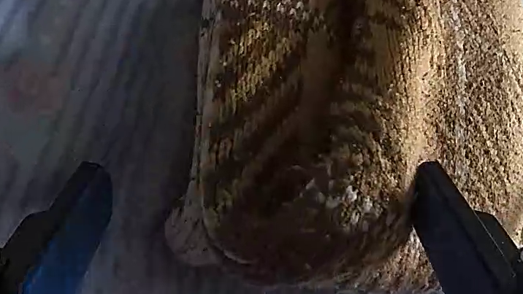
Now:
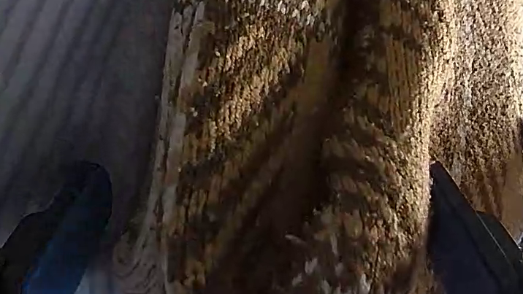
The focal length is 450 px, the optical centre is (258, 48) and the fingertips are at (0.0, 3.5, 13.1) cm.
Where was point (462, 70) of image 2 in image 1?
[452, 50]
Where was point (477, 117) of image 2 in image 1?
[473, 90]
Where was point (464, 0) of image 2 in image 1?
out of view
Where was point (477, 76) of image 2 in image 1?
[469, 56]
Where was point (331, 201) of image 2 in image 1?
[329, 145]
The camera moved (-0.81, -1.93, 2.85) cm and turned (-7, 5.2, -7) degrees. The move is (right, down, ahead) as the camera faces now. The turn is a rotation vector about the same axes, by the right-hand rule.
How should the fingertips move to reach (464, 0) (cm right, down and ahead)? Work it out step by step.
Match in image 1: out of view, so can't triangulate
Estimated depth ≈ 14.0 cm
Right of the camera ≈ 7.0 cm
Down from the camera ≈ -1.6 cm
Offset = (right, down, depth) − fingertips = (7.0, -1.6, 14.0) − (0.0, 3.5, 13.1) = (7.0, -5.1, 0.9) cm
Between the fingers? no
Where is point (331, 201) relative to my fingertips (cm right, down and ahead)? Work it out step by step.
Match in image 1: (329, 145)
Lens distortion: small
Without the rotation = (329, 145) rotated by (7, -5.2, 7) degrees = (278, 93)
Parallax in y = 93 − 201 = -108 px
Pixels from centre = 93 − 48 = 45 px
Depth = (focal length × move down − pixels from centre × move ahead) / parallax = (450 × (-1.93) − 45 × 2.85) / (-108) = (-868.5 − 128.25) / (-108) = -996.75 / (-108) = 9.2 cm
Right of the camera ≈ 1.6 cm
Down from the camera ≈ 3.3 cm
Offset = (right, down, depth) − fingertips = (1.6, 3.3, 9.2) − (0.0, 3.5, 13.1) = (1.6, -0.2, -3.9) cm
Between the fingers? maybe
